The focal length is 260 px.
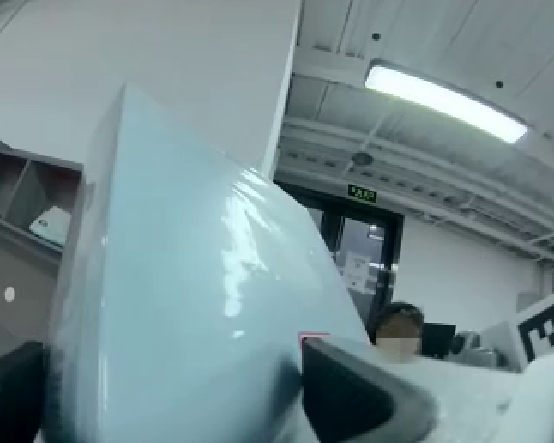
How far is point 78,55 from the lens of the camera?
816 mm

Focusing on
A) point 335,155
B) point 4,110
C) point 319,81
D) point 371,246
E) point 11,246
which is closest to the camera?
point 11,246

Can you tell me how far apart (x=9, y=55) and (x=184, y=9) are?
1.110 metres

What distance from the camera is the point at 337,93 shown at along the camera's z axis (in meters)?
2.278

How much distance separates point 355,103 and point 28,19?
270.3 centimetres

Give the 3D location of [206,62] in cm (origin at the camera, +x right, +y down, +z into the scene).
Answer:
(-22.0, -58.2, 83.7)

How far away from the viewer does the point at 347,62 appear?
1.892 meters

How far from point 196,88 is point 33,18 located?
1534mm

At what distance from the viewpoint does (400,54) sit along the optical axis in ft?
5.873

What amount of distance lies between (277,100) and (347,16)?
1.375 meters

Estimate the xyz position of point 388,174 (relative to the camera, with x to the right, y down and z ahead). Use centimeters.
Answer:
(146.8, -59.6, 349.3)

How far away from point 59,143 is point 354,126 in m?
2.568

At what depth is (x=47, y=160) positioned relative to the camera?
524 millimetres

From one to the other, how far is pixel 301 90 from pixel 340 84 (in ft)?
1.165

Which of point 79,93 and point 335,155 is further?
point 335,155

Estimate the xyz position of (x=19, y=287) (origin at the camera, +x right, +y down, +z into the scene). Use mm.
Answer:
(-766, 219, 520)

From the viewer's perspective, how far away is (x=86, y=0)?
962 millimetres

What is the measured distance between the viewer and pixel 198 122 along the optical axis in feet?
2.475

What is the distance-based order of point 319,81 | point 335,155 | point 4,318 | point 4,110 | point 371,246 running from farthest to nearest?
point 371,246 → point 335,155 → point 319,81 → point 4,110 → point 4,318

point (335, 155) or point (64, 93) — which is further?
point (335, 155)

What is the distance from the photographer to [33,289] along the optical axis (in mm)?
529

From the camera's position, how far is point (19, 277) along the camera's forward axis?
20.77 inches

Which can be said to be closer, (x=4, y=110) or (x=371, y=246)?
(x=4, y=110)
